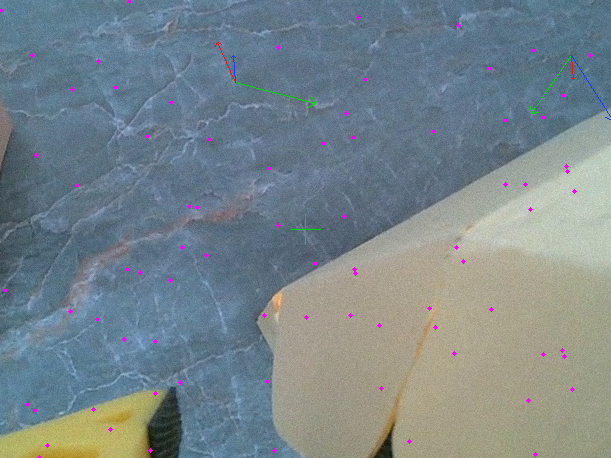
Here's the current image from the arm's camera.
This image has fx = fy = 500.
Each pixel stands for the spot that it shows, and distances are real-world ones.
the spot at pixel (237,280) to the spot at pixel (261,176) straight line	4 cm
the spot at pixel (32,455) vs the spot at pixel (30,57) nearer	the spot at pixel (32,455)
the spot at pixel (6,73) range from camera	20 cm
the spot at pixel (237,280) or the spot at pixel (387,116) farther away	the spot at pixel (387,116)
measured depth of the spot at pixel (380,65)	24 cm
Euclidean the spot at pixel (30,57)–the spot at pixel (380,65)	16 cm
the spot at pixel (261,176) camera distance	21 cm
